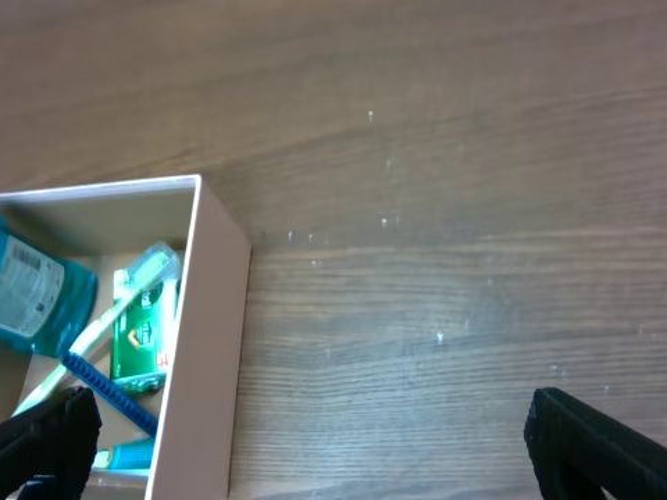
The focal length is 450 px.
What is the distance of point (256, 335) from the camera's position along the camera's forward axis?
13.26 inches

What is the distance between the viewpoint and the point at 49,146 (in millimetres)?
464

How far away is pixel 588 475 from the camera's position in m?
0.08

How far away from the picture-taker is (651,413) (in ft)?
0.91

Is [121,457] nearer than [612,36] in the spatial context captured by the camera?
Yes

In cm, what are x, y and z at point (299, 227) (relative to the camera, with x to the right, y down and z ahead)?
(-2.8, -1.9, 37.1)

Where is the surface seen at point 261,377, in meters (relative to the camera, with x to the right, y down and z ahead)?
(-0.052, 0.092, 0.323)

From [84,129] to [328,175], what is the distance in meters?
0.28

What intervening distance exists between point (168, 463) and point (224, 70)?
385 millimetres

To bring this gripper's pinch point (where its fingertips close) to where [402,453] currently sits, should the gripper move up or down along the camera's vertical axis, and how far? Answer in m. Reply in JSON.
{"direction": "down", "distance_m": 0.095}

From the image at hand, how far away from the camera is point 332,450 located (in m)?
0.29

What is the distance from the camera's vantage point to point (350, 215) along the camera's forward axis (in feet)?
1.21

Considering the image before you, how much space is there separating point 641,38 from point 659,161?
126 mm

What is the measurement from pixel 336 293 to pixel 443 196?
0.12m

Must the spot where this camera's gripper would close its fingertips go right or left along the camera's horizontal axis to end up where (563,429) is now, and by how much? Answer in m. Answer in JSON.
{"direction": "right", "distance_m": 0.048}

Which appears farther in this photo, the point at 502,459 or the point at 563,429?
the point at 502,459

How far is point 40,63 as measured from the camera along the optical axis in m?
0.53

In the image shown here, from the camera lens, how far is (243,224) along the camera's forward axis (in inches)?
14.98

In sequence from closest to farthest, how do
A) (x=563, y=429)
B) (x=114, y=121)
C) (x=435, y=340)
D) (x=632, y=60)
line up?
(x=563, y=429), (x=435, y=340), (x=632, y=60), (x=114, y=121)

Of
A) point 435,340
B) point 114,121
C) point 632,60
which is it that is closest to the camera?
point 435,340

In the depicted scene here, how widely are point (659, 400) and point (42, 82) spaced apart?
657 mm

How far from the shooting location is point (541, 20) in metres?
0.42

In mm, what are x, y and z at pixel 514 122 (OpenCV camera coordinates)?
(149, -105, 380)

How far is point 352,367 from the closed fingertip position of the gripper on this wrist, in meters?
0.23

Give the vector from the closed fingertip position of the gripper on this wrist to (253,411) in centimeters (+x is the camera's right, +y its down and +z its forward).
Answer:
(-5.0, 7.9, 21.9)

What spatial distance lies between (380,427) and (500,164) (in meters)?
0.22
